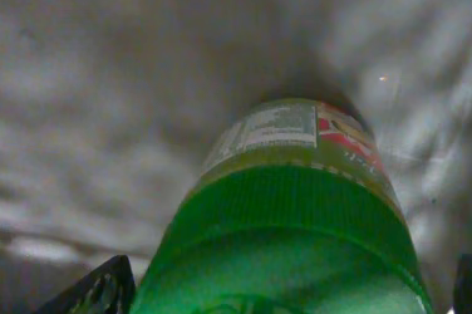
Right now, the container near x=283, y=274 is 2.0 centimeters from the gripper tips.
